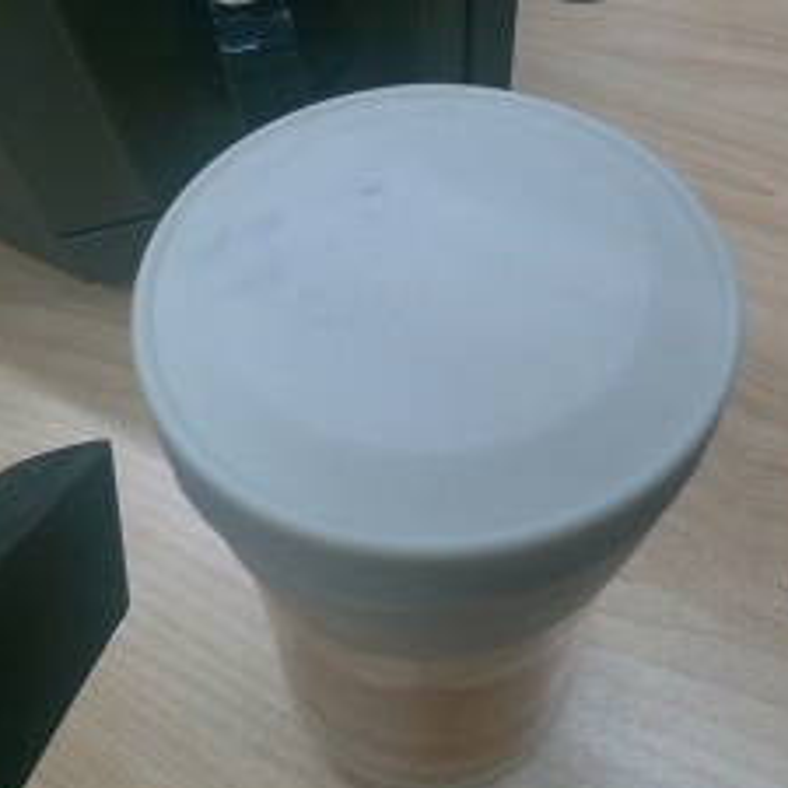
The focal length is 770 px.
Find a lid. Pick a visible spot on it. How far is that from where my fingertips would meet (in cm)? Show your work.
Where the fingertips would meet: pixel (454, 465), depth ≈ 11.2 cm
Lid: pixel (439, 299), depth ≈ 6.3 cm
Forward = object depth - fingertip depth = 6.3 - 11.2 = -4.9 cm
Right of the fingertips ≈ -0.5 cm
Down from the fingertips ≈ -1.7 cm
Total distance = sqrt(forward^2 + right^2 + down^2) = sqrt((-4.9)^2 + (-0.5)^2 + (-1.7)^2) = 5.2 cm
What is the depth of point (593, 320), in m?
0.062
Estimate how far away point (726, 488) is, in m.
0.191
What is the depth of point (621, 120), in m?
0.264
